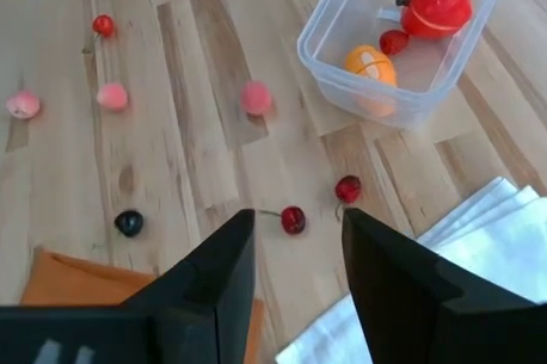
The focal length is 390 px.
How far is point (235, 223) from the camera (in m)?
0.094
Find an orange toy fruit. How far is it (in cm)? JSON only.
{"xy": [369, 66], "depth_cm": 33.8}
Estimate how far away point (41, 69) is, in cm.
48.7
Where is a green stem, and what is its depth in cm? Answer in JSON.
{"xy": [401, 0], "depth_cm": 34.7}
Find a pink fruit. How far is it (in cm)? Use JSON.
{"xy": [256, 97], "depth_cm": 37.3}
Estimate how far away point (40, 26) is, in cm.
52.1
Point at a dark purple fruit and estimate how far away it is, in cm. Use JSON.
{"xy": [127, 223], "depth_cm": 35.5}
